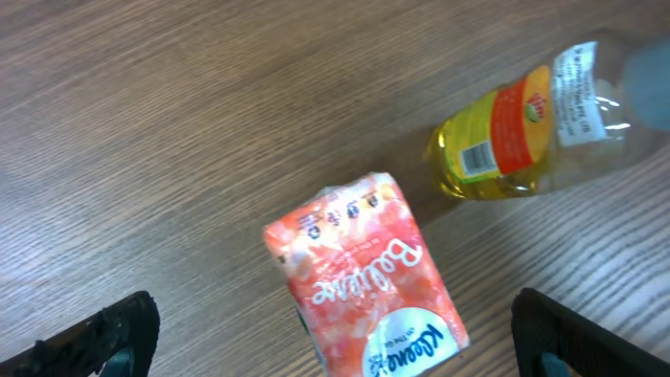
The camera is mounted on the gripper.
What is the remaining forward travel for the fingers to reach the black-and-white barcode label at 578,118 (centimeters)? Around 5.1 cm to go.
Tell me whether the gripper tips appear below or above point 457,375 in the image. The gripper tips appear above point 457,375 in the image.
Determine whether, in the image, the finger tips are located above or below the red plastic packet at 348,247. In the image, the finger tips are below the red plastic packet at 348,247.
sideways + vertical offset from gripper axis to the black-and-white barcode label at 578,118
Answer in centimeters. The gripper should go 8.9 cm to the right and 4.1 cm up.
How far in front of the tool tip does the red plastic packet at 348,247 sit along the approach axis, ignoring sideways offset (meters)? Roughly 0.031 m.
